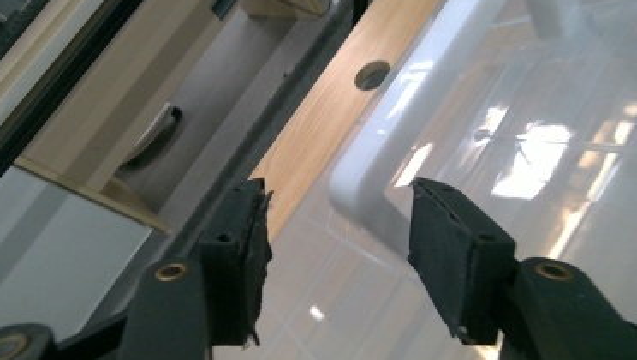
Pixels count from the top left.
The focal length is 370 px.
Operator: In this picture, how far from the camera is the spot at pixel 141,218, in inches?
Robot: 55.7 inches
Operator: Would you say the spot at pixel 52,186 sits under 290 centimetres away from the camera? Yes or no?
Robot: yes
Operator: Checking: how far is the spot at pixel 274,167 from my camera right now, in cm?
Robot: 50.2 centimetres
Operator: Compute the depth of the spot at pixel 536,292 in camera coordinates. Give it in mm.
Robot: 64 millimetres
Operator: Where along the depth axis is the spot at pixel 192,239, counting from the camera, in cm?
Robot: 143.1 centimetres
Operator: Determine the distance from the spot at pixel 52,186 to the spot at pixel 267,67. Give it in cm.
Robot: 100.2 centimetres
